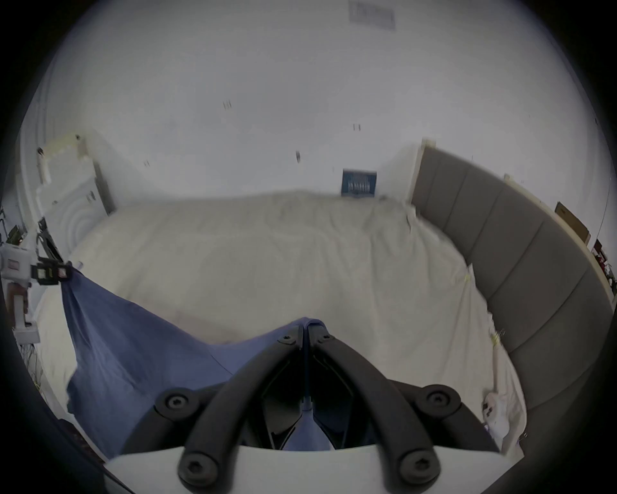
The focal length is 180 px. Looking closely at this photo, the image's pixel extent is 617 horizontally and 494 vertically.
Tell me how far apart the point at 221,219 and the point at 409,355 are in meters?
0.731

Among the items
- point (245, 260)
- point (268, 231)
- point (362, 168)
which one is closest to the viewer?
point (245, 260)

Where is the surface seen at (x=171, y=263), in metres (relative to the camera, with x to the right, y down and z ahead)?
(-0.421, 0.050, 0.454)

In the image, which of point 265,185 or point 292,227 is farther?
point 265,185

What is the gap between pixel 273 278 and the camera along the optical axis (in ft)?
1.402

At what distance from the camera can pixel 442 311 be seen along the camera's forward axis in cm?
32.5

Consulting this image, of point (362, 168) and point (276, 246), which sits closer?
point (276, 246)

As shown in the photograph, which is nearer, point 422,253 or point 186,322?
point 186,322

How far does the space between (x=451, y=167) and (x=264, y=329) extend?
74.6 centimetres

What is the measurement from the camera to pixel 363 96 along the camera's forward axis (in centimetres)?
61.2

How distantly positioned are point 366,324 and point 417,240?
36.0cm

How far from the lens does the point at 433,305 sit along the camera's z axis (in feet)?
1.117

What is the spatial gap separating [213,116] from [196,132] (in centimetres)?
13.0

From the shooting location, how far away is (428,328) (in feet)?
0.989

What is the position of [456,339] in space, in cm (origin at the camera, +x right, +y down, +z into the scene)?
(30.5, 19.1, 26.5)

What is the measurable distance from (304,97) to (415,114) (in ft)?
1.749

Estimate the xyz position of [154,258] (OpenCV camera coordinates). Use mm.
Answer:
(-518, 37, 466)

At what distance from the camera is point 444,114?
1.948ft

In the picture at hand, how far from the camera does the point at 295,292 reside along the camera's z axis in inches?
15.52

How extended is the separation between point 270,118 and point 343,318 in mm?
851

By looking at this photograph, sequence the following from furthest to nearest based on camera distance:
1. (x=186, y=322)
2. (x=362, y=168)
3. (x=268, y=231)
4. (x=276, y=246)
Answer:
(x=362, y=168) → (x=268, y=231) → (x=276, y=246) → (x=186, y=322)

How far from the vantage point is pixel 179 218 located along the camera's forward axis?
27.07 inches

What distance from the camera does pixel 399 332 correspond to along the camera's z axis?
305 millimetres
